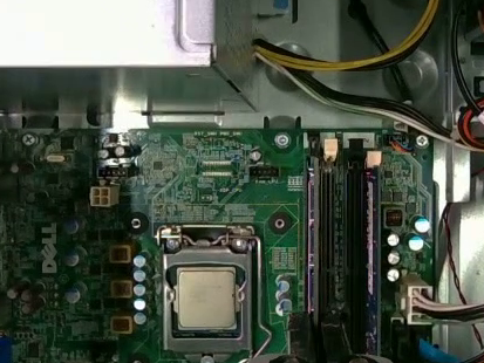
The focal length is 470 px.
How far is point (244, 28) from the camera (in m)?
0.17
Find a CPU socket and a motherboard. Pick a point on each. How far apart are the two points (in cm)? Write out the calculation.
CPU socket: pixel (209, 285), depth ~ 23.6 cm
Motherboard: pixel (156, 252), depth ~ 24.2 cm
Offset in the image plane ~ 3.2 cm
Depth offset = 24.2 - 23.6 = 0.6 cm
Straight-line distance = sqrt(offset in the image plane**2 + depth offset**2) = sqrt(3.2**2 + 0.6**2) = 3.3 cm
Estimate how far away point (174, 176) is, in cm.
24.2
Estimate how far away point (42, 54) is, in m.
0.10
